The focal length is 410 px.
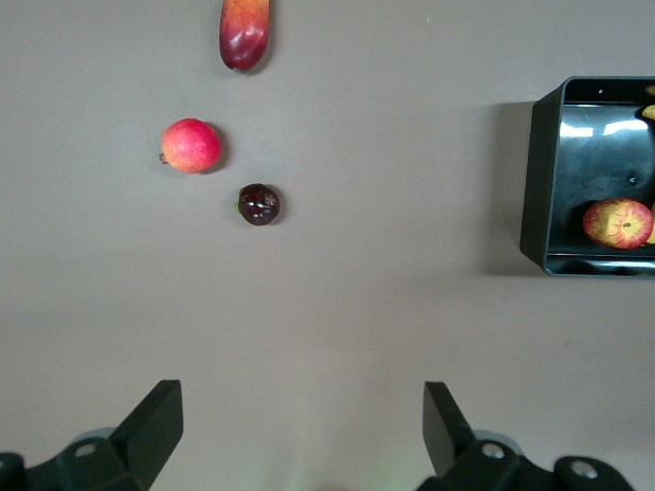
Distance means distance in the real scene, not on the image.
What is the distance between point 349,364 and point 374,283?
5.58 inches

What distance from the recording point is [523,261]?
618mm

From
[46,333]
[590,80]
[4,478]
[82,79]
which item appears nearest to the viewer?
[4,478]

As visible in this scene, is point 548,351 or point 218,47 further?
point 548,351

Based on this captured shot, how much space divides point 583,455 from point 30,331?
94.6 cm

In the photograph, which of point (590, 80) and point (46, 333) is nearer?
point (590, 80)

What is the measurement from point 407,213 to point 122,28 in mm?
503

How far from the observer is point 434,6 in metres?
0.57

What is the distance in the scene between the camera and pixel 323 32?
0.58 meters

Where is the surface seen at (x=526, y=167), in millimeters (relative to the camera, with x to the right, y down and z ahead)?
(290, -113, 595)

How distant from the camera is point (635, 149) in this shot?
0.58m

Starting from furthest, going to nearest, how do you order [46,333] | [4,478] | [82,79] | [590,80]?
[46,333]
[82,79]
[590,80]
[4,478]

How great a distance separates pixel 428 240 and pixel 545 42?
1.043 ft

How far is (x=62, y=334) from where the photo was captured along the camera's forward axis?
2.261ft

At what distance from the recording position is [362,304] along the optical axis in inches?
25.39

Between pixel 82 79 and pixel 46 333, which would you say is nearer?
pixel 82 79

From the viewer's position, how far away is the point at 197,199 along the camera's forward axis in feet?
2.08

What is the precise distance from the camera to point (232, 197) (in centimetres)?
63.1

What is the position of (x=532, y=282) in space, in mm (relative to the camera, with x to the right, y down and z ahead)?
(313, 56, 621)

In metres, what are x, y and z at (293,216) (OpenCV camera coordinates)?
(-0.052, -0.044, 0.629)

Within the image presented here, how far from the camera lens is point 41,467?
10.5 centimetres

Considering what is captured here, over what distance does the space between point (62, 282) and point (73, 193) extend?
0.492 ft

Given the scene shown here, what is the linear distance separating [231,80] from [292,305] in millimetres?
352
